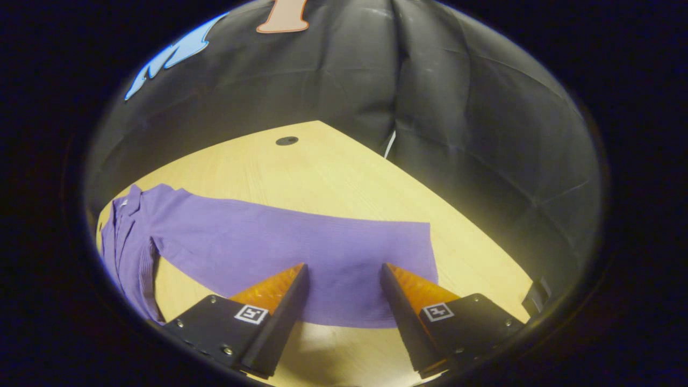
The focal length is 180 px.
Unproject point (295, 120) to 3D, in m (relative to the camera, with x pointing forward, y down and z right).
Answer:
(0.490, -0.287, -0.160)

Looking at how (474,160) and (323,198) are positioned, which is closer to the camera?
(323,198)

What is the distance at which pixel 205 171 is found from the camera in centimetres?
24.9

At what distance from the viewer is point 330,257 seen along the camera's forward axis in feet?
0.465

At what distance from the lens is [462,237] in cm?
15.6

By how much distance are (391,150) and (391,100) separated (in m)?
0.201

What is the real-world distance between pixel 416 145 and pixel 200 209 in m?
0.540

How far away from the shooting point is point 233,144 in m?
0.345

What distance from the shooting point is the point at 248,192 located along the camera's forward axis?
203mm

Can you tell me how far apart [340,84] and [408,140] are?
29.4 cm

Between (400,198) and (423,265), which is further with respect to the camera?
(400,198)

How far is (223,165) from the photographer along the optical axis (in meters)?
0.264

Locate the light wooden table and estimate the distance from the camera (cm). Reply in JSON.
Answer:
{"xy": [322, 172], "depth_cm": 23.8}

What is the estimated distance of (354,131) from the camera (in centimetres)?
55.7

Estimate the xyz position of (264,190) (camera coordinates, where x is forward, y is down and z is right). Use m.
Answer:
(0.205, -0.011, -0.104)

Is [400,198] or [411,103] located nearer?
[400,198]

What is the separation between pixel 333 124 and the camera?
529mm

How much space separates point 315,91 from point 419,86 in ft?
1.038

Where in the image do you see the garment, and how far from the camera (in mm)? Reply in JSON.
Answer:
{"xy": [241, 242], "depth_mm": 146}
